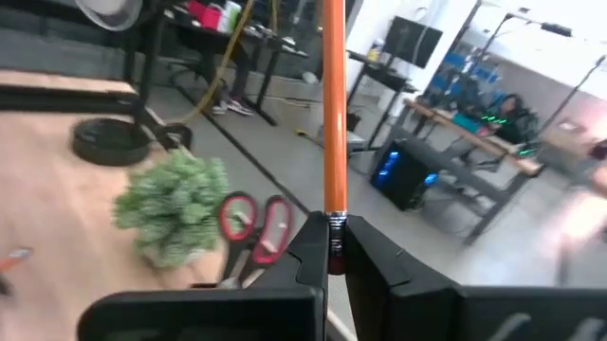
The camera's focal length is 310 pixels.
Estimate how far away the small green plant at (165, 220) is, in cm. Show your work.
Actual size ≈ 13.7 cm
Edges: (156, 265), (181, 151)
Size in pixels = √((181 − 156)² + (265 − 151)²) = 117 px
Depth = focal length × actual size / size in pixels = 310 × 13.7 / 117 = 36.3 cm
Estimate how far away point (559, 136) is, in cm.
337.5
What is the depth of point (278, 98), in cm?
407.7
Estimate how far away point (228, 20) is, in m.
2.353
